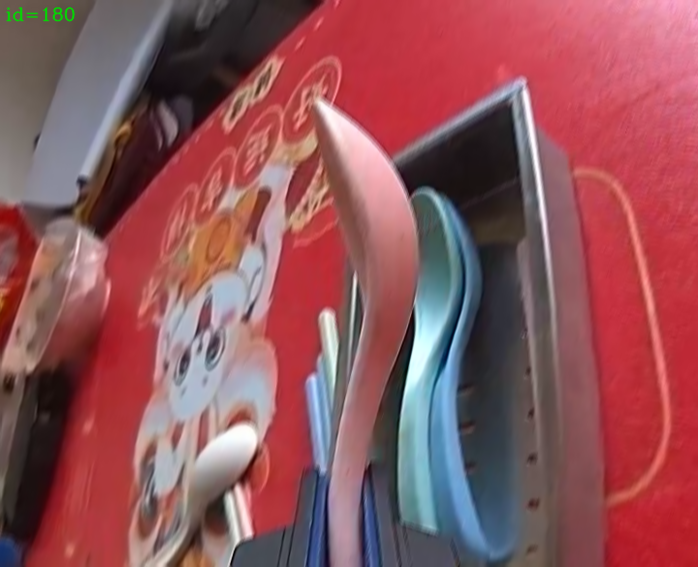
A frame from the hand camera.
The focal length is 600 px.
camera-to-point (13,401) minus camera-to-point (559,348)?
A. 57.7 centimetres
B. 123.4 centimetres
A
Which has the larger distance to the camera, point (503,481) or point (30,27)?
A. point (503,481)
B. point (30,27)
B
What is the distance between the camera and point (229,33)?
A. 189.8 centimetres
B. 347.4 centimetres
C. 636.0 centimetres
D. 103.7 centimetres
D
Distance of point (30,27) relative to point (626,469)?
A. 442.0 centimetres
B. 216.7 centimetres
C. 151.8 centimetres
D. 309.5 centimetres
C
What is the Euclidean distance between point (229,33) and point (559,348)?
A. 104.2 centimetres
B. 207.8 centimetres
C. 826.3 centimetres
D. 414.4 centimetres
A
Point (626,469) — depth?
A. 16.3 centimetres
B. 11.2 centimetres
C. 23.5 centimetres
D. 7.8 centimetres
A
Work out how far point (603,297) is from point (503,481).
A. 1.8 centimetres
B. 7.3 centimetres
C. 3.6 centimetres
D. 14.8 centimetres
B
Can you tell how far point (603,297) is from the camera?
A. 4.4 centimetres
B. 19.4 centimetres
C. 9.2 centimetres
B
